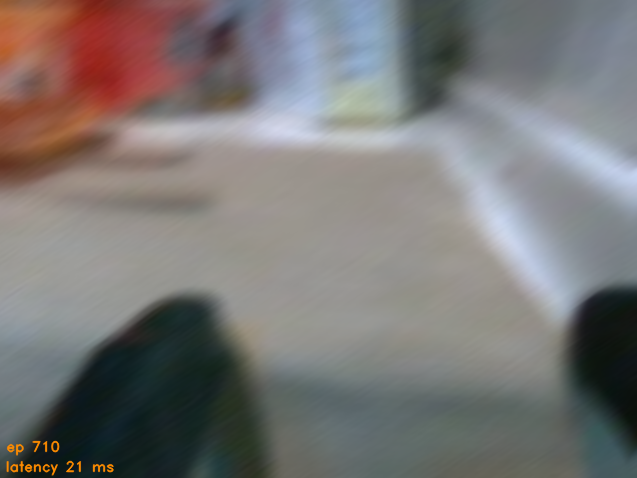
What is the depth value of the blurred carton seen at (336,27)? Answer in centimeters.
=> It's 42 centimetres away.
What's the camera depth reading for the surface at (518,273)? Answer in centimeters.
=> That's 13 centimetres.
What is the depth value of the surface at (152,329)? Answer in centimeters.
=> Maybe 8 centimetres.
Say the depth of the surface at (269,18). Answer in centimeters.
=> Around 47 centimetres.
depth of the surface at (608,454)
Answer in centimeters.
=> I'd estimate 9 centimetres.
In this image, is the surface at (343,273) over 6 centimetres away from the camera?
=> yep
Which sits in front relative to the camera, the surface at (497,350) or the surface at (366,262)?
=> Going with the surface at (497,350).
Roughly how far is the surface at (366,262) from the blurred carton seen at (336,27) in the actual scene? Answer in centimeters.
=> 32 centimetres
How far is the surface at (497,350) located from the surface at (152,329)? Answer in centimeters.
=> approx 6 centimetres
